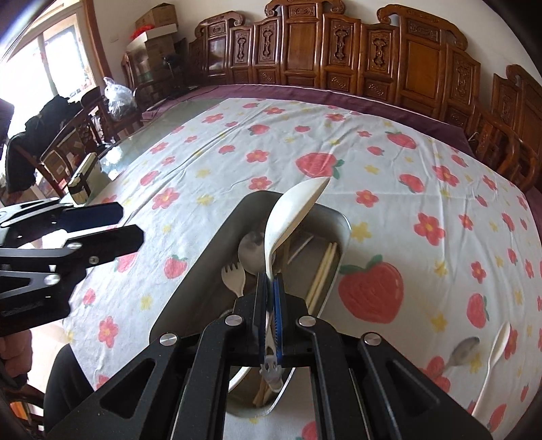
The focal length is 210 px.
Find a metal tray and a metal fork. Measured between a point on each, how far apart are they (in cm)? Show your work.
Metal tray: pixel (202, 297), depth ≈ 20.9 cm
Metal fork: pixel (234, 277), depth ≈ 20.7 cm
Difference across the image ≈ 4.4 cm
Depth difference = 20.9 − 20.7 = 0.2 cm
Straight-line distance = √(difference across the image² + depth difference²) = √(4.4² + 0.2²) = 4.4 cm
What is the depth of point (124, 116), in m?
1.211
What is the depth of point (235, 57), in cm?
111.7
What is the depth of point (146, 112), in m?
1.144
